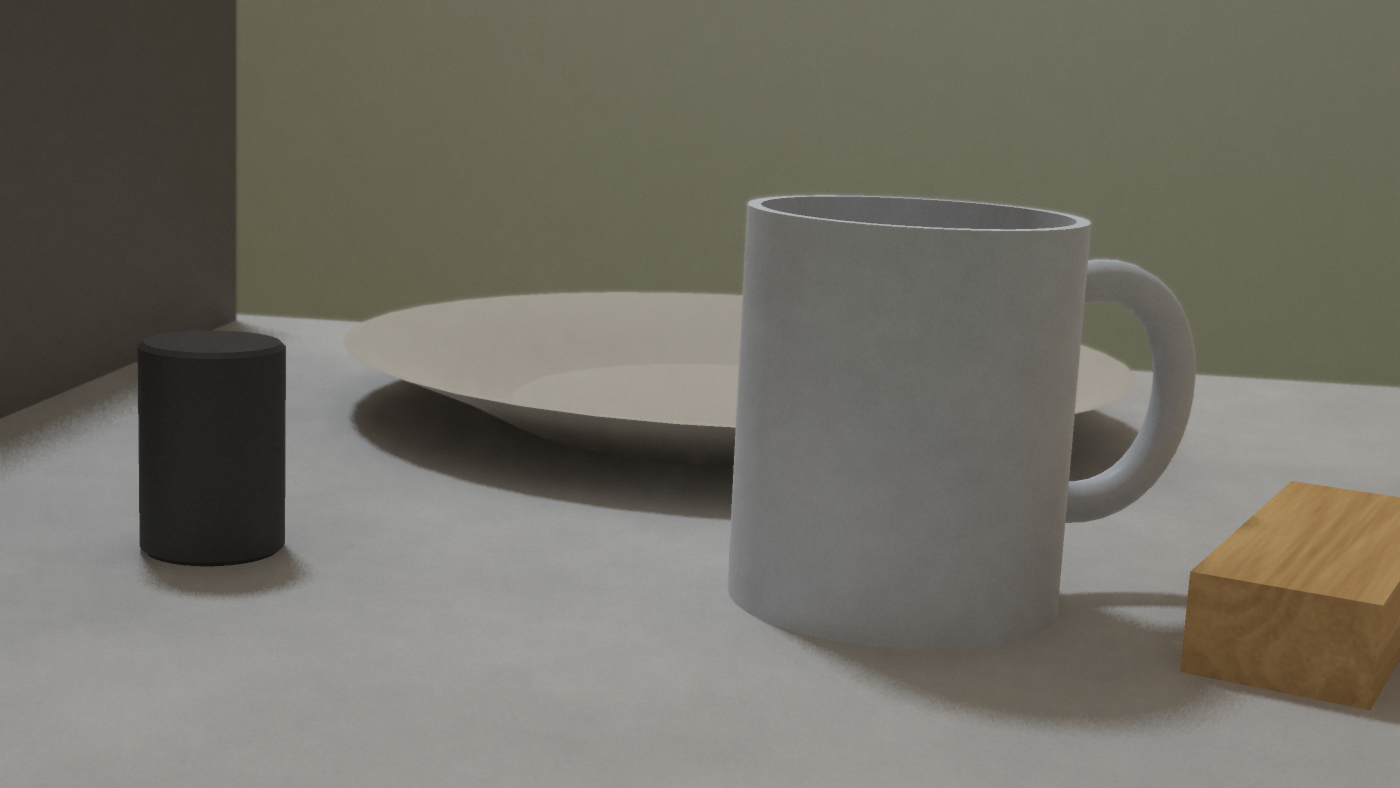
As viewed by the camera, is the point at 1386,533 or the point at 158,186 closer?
the point at 1386,533

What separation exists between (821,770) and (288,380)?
374 millimetres

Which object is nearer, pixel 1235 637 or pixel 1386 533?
pixel 1235 637

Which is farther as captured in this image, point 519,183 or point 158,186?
point 519,183

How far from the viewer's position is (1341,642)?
14.70 inches

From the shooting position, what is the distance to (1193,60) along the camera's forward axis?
2.972m

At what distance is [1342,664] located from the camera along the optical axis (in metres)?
0.374

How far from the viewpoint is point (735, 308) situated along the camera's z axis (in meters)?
0.745

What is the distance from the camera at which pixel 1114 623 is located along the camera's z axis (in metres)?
0.422

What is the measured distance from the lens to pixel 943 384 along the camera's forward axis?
386 mm

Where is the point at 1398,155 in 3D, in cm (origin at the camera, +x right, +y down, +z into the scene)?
(108.7, -37.1, 290.4)

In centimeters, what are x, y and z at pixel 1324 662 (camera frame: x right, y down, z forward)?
(12.6, 5.4, 37.5)

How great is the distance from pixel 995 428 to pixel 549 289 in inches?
118.42

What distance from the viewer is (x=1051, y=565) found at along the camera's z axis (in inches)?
16.22

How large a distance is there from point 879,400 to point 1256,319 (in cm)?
276.2

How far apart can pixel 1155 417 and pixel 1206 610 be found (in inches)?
2.77

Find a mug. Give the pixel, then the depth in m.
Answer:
(926, 415), 0.387 m

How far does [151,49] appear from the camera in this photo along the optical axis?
672 millimetres
